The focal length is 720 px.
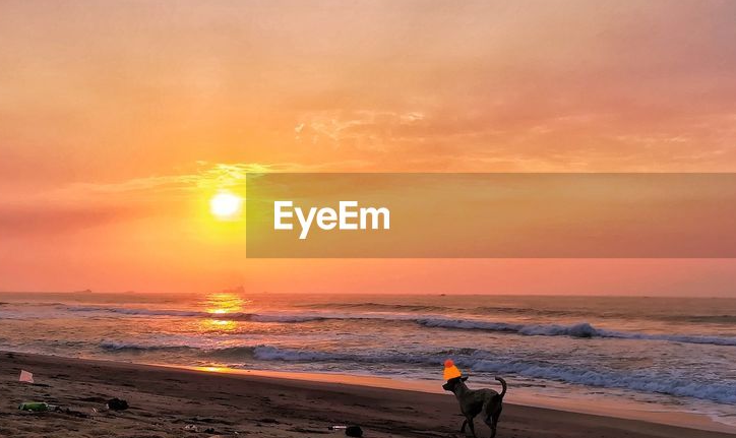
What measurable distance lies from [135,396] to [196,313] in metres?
41.7

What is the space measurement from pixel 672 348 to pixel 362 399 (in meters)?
16.9

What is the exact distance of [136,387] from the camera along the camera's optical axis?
14.9 metres

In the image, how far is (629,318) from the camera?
48.9m

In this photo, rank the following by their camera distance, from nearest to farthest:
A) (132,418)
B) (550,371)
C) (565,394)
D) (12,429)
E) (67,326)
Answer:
(12,429), (132,418), (565,394), (550,371), (67,326)

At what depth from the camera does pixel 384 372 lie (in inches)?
824

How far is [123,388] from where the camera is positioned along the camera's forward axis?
14515mm

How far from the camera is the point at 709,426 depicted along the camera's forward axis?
1219cm

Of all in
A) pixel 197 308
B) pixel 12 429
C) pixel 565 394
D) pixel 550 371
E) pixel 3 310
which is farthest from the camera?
pixel 197 308

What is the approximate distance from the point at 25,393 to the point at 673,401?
12569mm

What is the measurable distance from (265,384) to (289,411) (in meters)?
4.20

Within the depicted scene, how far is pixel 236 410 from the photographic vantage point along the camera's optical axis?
1207 centimetres

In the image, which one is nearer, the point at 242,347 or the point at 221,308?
the point at 242,347

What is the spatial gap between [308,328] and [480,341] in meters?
11.8

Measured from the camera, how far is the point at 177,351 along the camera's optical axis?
1018 inches

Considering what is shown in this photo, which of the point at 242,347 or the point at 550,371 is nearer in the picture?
the point at 550,371

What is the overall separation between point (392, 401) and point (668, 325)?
32250mm

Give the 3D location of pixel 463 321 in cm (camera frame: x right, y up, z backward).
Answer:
(576, -619, -4276)

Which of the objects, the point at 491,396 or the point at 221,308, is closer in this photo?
the point at 491,396

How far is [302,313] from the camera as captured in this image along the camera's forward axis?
2116 inches

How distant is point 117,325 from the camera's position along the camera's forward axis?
38.1m

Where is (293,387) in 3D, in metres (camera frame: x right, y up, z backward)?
(-1.59, -3.71, -16.03)

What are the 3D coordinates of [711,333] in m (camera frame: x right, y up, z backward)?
(17.35, -5.85, -34.83)
